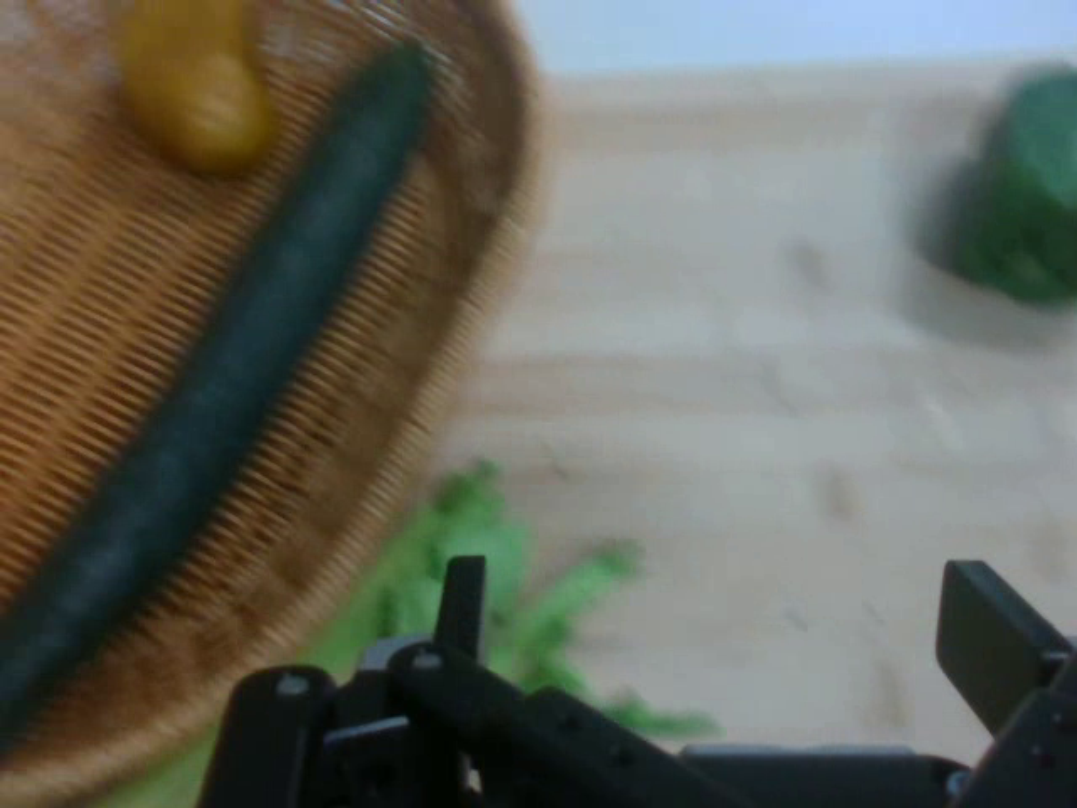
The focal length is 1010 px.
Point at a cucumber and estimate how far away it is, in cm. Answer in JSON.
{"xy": [221, 406], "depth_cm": 33.9}
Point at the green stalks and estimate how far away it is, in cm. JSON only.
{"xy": [418, 586], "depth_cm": 36.1}
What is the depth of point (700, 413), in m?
0.40
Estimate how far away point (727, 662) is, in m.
0.36
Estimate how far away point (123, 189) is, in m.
0.42
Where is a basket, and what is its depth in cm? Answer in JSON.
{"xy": [101, 253], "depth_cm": 40.9}
